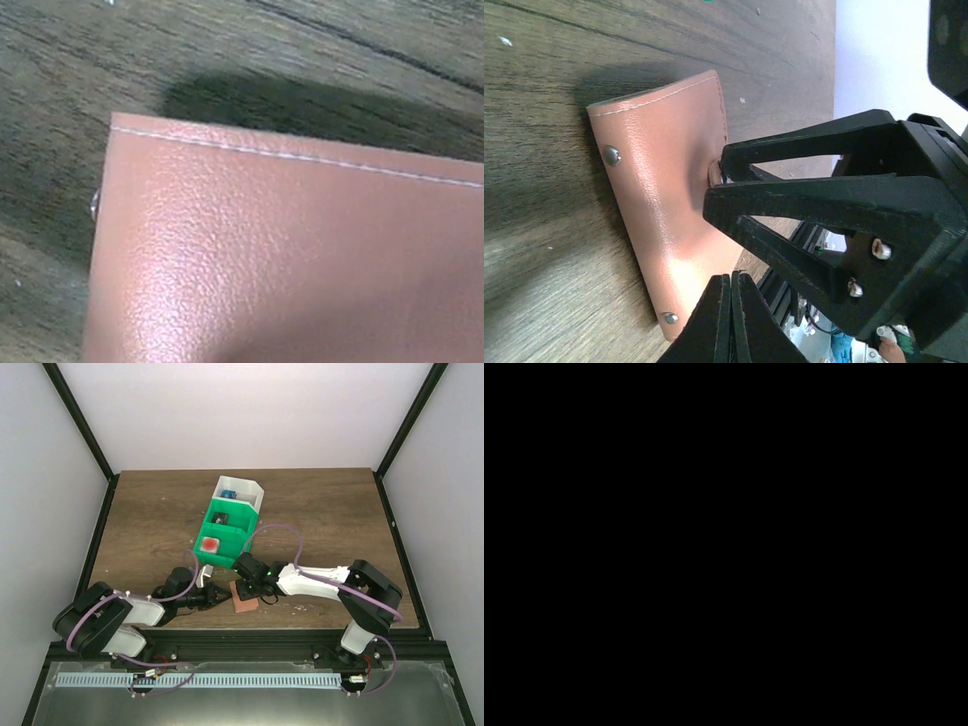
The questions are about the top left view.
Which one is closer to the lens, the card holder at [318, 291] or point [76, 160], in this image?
the card holder at [318, 291]

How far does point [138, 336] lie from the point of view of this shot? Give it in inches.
around 4.1 inches

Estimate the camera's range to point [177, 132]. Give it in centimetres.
around 10.1 centimetres

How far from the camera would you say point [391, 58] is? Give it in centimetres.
around 11.0 centimetres

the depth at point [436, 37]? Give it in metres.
around 0.108 metres

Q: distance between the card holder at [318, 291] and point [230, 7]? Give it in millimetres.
around 54 millimetres

